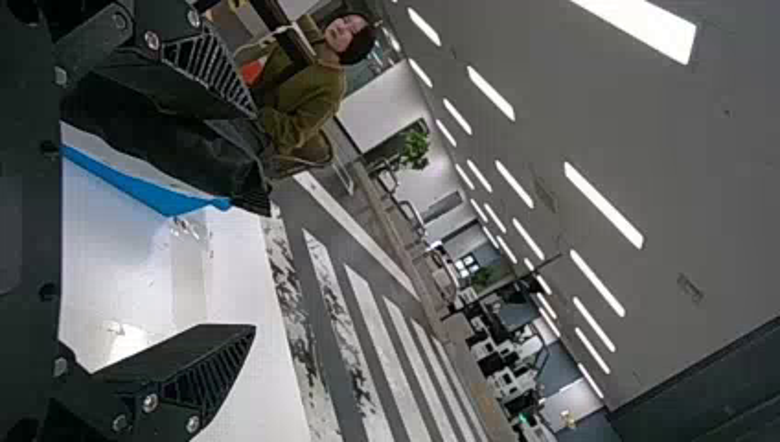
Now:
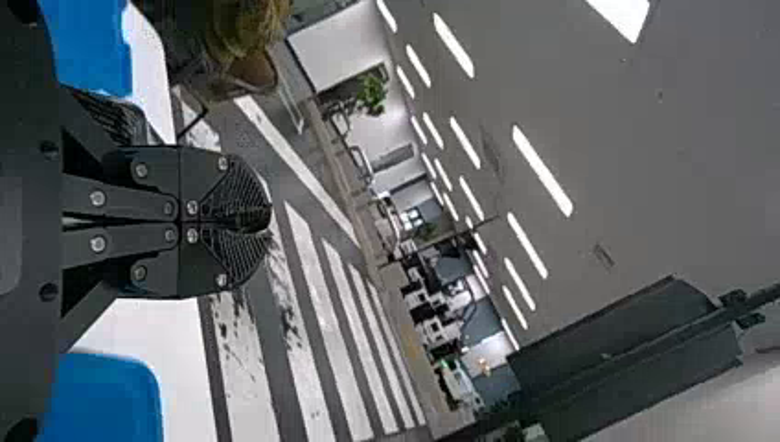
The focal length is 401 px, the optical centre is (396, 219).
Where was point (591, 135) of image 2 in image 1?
[652, 162]
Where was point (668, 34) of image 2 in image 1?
[724, 50]
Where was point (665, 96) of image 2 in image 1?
[732, 113]
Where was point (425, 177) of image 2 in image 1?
[477, 222]
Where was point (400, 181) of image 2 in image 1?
[451, 229]
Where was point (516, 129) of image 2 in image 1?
[567, 166]
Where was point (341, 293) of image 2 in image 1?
[407, 351]
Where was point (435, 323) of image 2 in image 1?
[506, 374]
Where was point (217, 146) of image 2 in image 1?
[279, 219]
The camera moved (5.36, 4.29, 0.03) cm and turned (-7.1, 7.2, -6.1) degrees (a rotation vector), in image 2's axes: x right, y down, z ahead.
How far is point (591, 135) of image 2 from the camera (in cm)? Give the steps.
In image 1: (652, 162)
Lens distortion: small
With the camera's turn undone = (652, 162) rotated by (7.1, -7.2, 6.1) degrees = (597, 140)
Shift in x = 597 - 591 = 6 px, too small to triangulate
Estimated depth ≈ 329.5 cm
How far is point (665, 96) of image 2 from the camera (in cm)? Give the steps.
In image 1: (732, 113)
Lens distortion: small
With the camera's turn undone = (732, 113) rotated by (7.1, -7.2, 6.1) degrees = (674, 103)
Shift in x = 674 - 665 = 9 px, too small to triangulate
Estimated depth ≈ 232.1 cm
